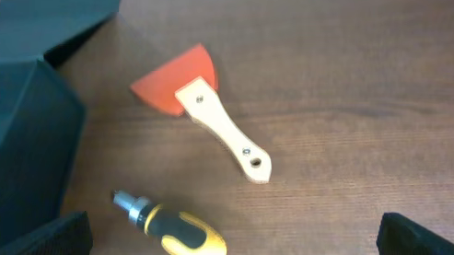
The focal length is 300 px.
Is the orange blade inside a full-height crop that spans from the image's left edge to the gripper? Answer in JSON.
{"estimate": "yes"}
If the orange blade slid straight toward the gripper, which way would it move across this image, right or left? Answer in JSON.
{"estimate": "right"}
